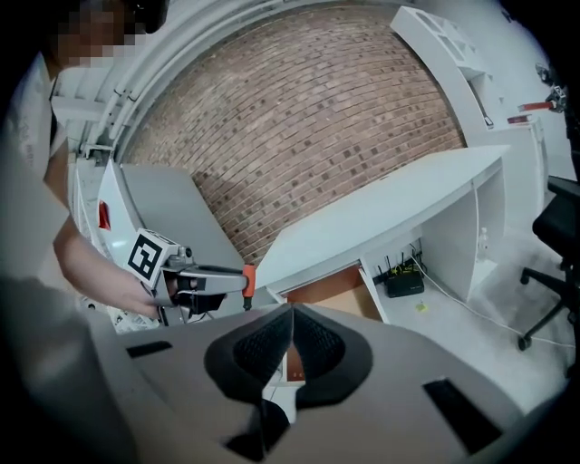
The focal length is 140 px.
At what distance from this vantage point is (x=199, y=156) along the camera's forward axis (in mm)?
822

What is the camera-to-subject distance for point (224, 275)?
189 mm

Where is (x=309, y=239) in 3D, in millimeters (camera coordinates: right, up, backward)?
(59, -21, -491)

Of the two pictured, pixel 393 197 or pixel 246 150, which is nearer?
pixel 393 197

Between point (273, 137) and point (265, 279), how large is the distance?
83.5cm

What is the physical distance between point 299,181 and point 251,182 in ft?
1.044

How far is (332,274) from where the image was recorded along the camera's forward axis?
415mm

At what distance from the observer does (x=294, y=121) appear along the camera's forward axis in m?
0.718

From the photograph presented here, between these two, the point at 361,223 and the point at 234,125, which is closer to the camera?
the point at 361,223

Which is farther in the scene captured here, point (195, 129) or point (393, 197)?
point (195, 129)

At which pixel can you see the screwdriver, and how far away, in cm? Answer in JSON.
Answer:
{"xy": [250, 275], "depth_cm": 21.6}

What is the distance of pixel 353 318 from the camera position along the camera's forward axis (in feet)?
0.236

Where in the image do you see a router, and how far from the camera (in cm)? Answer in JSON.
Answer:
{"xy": [405, 282], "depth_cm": 76.2}

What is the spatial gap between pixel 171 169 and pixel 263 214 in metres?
0.686

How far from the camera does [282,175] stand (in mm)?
831

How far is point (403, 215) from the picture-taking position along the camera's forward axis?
0.906ft

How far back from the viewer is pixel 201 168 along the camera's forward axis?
850 mm

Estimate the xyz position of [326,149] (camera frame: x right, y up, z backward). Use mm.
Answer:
(207, 519, -759)

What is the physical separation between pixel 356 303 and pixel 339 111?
1049 mm
